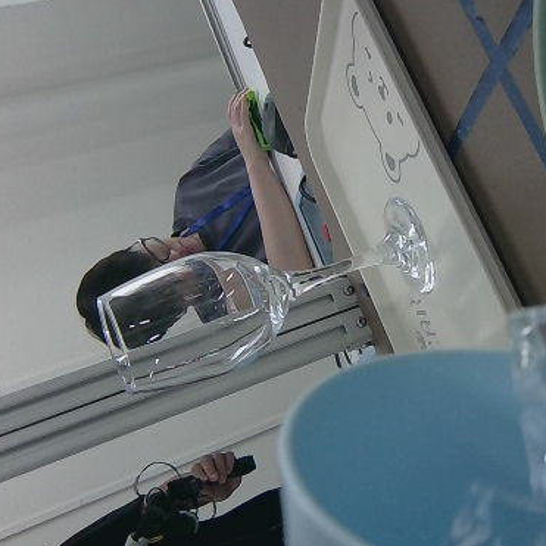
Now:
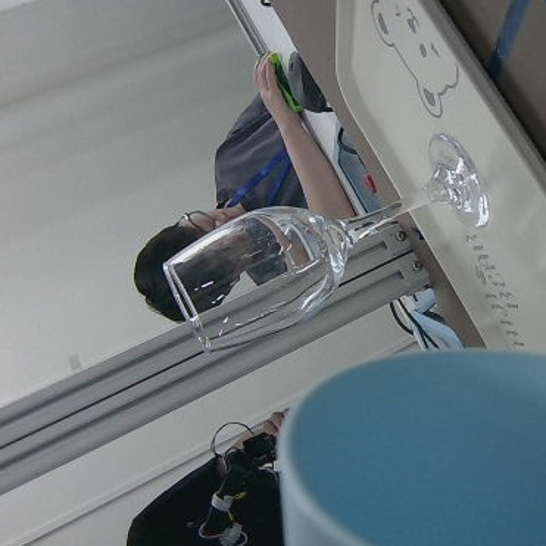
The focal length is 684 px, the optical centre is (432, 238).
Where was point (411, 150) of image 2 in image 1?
[368, 209]
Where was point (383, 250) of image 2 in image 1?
[329, 303]
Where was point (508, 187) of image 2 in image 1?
[454, 260]
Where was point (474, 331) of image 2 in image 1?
hidden
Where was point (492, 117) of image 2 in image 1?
[446, 191]
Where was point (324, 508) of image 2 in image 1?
on the gripper
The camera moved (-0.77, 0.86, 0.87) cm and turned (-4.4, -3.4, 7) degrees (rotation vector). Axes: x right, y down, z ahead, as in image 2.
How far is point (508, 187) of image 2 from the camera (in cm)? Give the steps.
In image 1: (454, 260)
Lens distortion: small
Without the rotation = (454, 260) rotated by (4.4, 3.4, -7) degrees = (494, 202)
Parallax in y = 202 − 187 = 15 px
Pixels from centre = 202 − 238 = -36 px
Depth = (focal length × move down − pixels from centre × move ahead) / parallax = (684 × 0.86 − (-36) × 0.87) / 15 = (588.24 − (-31.32)) / 15 = 619.56 / 15 = 41.3 cm
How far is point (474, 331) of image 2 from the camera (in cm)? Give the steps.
In image 1: hidden, so can't triangulate
Estimated depth ≈ 59.1 cm
